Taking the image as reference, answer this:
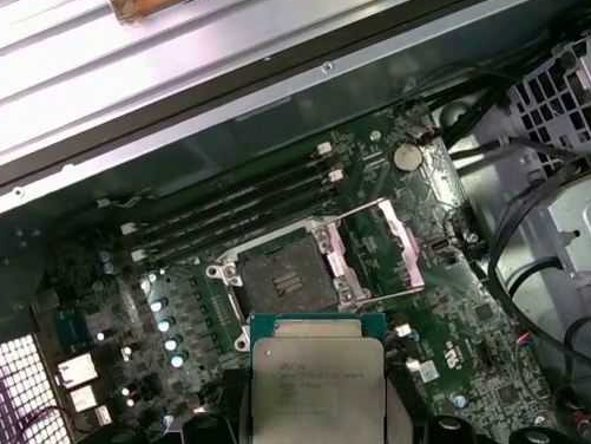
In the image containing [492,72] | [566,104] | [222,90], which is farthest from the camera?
[492,72]

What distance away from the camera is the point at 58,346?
318 mm

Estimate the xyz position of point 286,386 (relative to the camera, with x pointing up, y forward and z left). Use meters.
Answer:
(-0.053, 0.153, 0.003)

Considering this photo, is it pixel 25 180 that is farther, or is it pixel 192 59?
pixel 192 59

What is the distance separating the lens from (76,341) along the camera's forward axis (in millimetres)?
330

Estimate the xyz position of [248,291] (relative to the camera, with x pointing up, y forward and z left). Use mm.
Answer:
(-49, 333, 33)

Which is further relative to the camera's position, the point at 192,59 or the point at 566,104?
the point at 192,59

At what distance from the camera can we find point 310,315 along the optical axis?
164mm

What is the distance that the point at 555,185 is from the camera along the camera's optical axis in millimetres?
266

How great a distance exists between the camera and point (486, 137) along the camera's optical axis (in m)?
0.357

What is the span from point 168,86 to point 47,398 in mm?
234

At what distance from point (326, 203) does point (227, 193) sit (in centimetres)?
7.2

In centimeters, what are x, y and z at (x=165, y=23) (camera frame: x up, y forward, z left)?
(15.9, 36.6, 10.4)

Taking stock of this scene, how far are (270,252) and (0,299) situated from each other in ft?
0.548

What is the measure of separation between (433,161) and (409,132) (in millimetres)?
27

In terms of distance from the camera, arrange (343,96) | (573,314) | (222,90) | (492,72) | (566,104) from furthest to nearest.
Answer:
(573,314), (492,72), (566,104), (343,96), (222,90)

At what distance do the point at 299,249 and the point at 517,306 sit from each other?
0.549ft

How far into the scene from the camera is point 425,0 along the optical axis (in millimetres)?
190

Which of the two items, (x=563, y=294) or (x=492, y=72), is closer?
(x=492, y=72)

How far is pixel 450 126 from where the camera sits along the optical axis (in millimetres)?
352

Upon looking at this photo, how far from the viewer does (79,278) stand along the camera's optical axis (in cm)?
33.8

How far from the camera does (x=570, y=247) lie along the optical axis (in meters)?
0.256

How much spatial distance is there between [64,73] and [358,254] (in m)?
0.270
